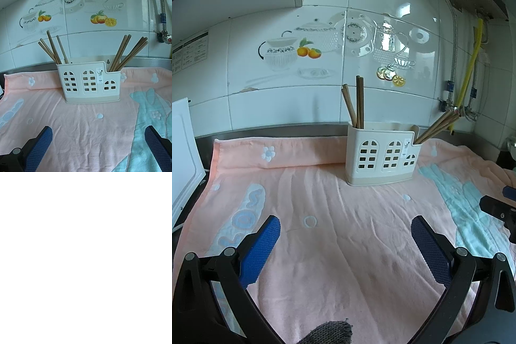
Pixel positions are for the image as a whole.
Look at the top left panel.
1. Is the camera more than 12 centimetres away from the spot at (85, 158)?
yep
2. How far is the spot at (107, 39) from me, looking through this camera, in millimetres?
424 millimetres
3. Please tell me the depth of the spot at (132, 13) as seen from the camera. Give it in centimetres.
35.4 centimetres
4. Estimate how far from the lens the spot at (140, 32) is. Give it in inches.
15.2 inches
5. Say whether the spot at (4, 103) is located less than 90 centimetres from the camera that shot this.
yep
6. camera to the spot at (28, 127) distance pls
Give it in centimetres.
31.2 centimetres
